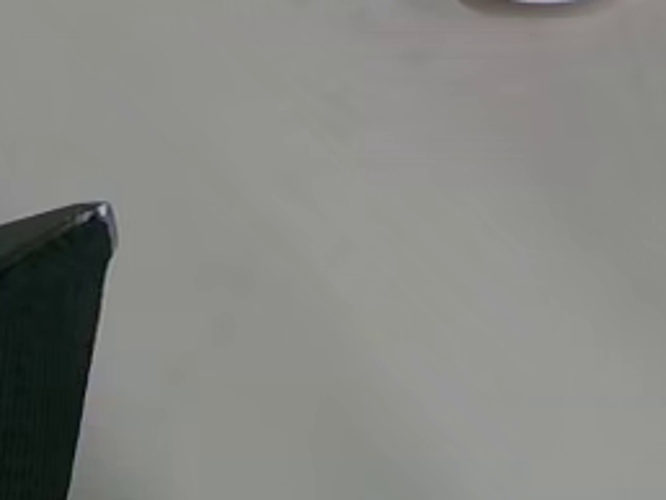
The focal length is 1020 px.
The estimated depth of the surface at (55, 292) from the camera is 8.7 cm.
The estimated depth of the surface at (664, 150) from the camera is 24.0 cm.
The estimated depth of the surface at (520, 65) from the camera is 25.4 cm.
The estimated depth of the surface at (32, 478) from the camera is 8.1 cm.
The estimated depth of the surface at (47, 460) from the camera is 8.5 cm.
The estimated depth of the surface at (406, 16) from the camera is 26.4 cm.
